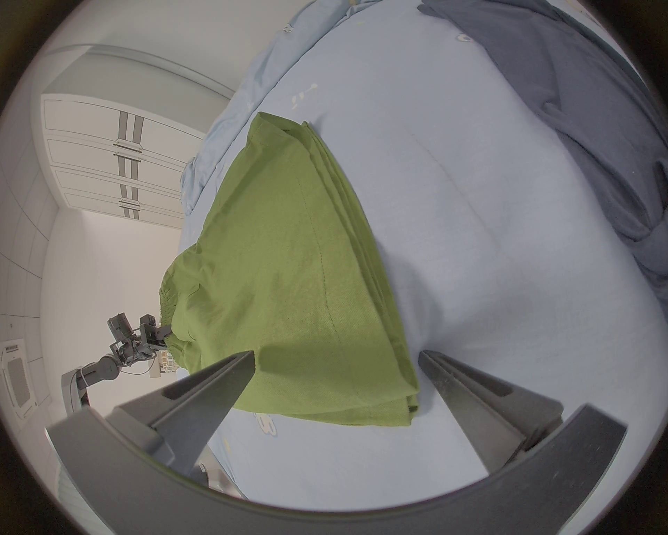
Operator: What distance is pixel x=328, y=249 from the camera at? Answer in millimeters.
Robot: I'd estimate 106 mm.
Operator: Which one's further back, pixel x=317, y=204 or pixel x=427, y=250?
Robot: Pixel x=317, y=204 is the farther one.
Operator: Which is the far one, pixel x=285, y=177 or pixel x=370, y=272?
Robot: That's pixel x=285, y=177.
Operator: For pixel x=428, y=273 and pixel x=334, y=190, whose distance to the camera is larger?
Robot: Pixel x=334, y=190, it's more distant.
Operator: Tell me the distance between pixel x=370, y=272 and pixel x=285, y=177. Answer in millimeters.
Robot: Around 125 mm.
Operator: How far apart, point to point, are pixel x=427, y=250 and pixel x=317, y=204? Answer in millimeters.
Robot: 81 mm or so.
